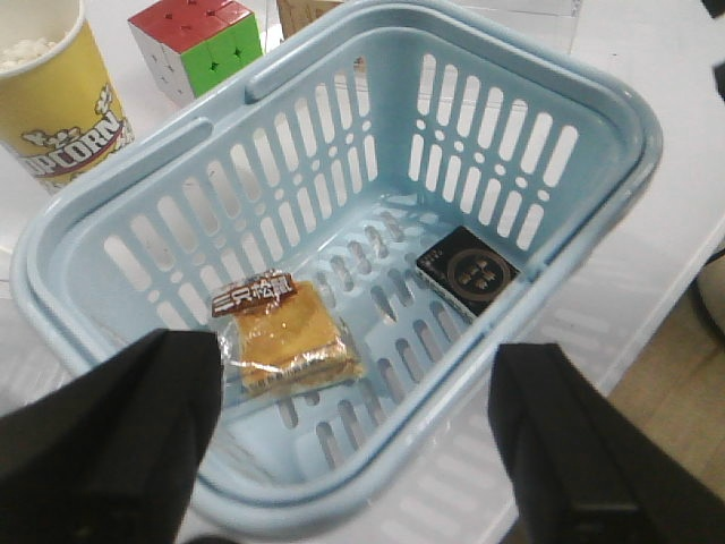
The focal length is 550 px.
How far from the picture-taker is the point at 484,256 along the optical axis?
1.442 ft

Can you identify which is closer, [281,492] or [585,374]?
[281,492]

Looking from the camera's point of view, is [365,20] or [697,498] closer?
[697,498]

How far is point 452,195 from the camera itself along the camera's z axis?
47.7 centimetres

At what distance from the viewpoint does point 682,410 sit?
1.143 meters

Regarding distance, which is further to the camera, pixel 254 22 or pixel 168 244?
pixel 254 22

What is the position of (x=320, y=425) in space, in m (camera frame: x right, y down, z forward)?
(-0.031, 0.128, 0.400)

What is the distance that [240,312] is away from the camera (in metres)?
0.391

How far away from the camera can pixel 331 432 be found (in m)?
0.397

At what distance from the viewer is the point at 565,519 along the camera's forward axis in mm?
72

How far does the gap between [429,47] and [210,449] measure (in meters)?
0.297

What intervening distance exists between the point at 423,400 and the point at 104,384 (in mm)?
161

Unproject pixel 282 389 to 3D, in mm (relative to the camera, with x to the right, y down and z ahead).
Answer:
(-57, 101, 394)

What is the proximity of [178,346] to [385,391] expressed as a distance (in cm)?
32.2

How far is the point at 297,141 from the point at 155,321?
6.43 inches

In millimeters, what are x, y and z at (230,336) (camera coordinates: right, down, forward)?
(-92, 62, 385)

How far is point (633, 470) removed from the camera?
0.074 m

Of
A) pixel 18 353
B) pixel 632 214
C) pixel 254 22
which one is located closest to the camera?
pixel 18 353

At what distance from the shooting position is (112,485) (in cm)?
7.2

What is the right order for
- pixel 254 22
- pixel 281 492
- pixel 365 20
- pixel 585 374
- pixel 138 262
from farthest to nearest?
pixel 254 22
pixel 585 374
pixel 365 20
pixel 138 262
pixel 281 492

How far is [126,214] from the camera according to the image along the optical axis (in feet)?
1.044

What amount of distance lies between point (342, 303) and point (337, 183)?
0.105 meters

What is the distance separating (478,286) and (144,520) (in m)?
0.370
